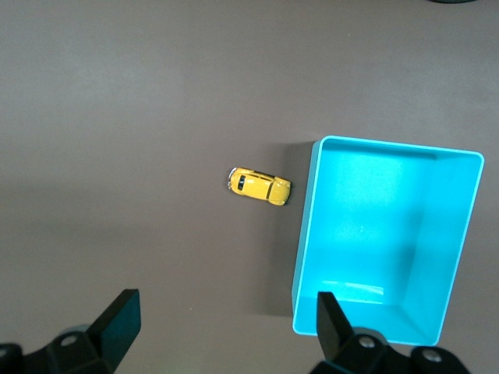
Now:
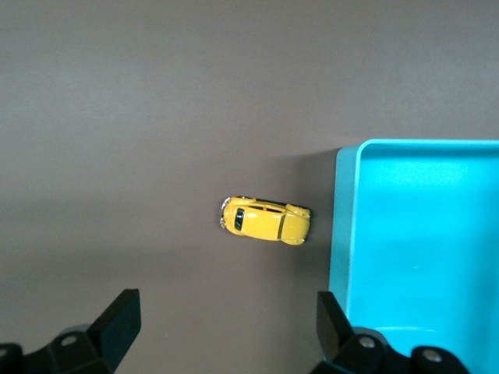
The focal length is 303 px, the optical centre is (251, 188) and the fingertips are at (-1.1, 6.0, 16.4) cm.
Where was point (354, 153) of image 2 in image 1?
[318, 144]
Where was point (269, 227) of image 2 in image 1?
[261, 190]
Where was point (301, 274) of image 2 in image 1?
[280, 227]
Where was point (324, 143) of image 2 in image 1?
[305, 136]
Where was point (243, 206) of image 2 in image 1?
[245, 174]
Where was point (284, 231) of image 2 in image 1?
[271, 194]
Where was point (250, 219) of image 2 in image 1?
[249, 184]
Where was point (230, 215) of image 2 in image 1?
[235, 180]
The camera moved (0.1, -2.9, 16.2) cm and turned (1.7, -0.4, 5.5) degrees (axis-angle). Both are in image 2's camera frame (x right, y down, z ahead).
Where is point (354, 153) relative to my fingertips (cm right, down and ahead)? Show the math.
In image 1: (318, 144)
Lens distortion: small
Corrected for the turn = (318, 144) rotated by (-1.7, 0.4, -5.5) degrees = (316, 147)
Disparity in x = 316 - 354 = -38 px
Pixels from centre = 316 - 251 = 65 px
Depth = (focal length · move right - pixels from centre · move ahead) / disparity = (303 · 0.1 - 65 · 16.2) / (-38) = (30.3 - 1053) / (-38) = -1022.7 / (-38) = 26.9 cm
Right of the camera = (x - centre x) · depth / focal length = (354 - 251) · 26.9 / 303 = 9.1 cm
Down from the camera = (y - centre y) · depth / focal length = (153 - 188) · 26.9 / 303 = -3.1 cm
Offset = (right, down, depth) - fingertips = (9.1, -3.1, 26.9) - (-1.1, 6.0, 16.4) = (10.2, -9.1, 10.5) cm
Would closing now pinch that exact spot? no
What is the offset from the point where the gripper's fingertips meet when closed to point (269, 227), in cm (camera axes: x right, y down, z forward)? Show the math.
In image 1: (261, 190)
Lens distortion: small
Corrected for the turn = (261, 190) rotated by (-1.7, 0.4, -5.5) degrees = (264, 198)
Disparity in y = 198 - 227 = -29 px
Pixels from centre = 198 - 188 = 10 px
Depth = (focal length · move down - pixels from centre · move ahead) / disparity = (303 · (-2.9) - 10 · 16.2) / (-29) = (-878.7 - 162) / (-29) = -1040.7 / (-29) = 35.9 cm
Right of the camera = (x - centre x) · depth / focal length = (269 - 251) · 35.9 / 303 = 2.1 cm
Down from the camera = (y - centre y) · depth / focal length = (227 - 188) · 35.9 / 303 = 4.6 cm
Offset = (right, down, depth) - fingertips = (2.1, 4.6, 35.9) - (-1.1, 6.0, 16.4) = (3.2, -1.4, 19.5) cm
Would closing now pinch that exact spot? no
